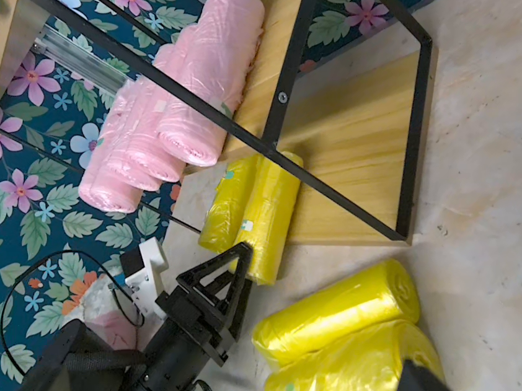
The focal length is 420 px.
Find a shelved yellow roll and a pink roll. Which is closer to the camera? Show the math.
Shelved yellow roll: pixel (273, 196), depth ≈ 45.0 cm
Pink roll: pixel (223, 41), depth ≈ 31.9 cm
Depths: 31.9 < 45.0
Answer: pink roll
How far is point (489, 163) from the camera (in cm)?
33.1
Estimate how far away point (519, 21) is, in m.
0.367
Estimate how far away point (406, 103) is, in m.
0.418
